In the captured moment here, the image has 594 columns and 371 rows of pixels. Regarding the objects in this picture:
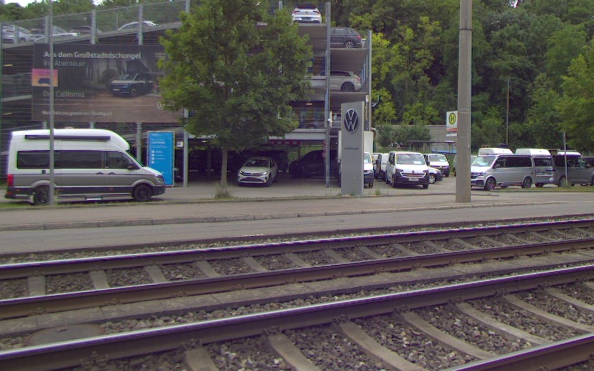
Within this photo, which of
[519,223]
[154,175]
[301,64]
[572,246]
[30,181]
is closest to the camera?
[572,246]

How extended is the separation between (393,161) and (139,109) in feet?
45.9

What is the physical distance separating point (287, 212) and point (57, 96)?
1941cm

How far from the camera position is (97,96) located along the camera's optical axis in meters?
28.8

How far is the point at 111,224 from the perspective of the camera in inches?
462

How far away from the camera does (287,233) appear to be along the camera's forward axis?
8847 mm

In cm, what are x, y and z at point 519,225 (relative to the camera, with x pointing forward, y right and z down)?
(1015, 435, 75)

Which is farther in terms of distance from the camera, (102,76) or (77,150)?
(102,76)

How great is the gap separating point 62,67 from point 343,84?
17.1m

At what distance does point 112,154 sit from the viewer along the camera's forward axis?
22.1 meters

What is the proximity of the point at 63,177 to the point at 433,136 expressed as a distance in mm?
51450

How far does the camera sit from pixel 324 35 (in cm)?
3091

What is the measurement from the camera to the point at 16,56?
32029mm

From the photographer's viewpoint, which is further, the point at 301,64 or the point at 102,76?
the point at 102,76

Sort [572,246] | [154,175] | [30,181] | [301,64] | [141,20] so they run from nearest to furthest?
[572,246], [301,64], [30,181], [154,175], [141,20]

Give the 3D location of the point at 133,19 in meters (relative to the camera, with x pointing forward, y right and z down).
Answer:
(28.45, -8.69, -8.57)

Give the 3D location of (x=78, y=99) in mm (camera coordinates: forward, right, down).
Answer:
(28795, -11614, -4437)

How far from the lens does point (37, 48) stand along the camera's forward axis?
28842mm

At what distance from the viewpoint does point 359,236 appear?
8628 millimetres

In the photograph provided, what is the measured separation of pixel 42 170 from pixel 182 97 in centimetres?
712

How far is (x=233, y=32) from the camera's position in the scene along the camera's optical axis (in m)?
17.9

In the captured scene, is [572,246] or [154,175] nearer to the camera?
[572,246]

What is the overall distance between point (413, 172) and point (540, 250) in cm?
2136
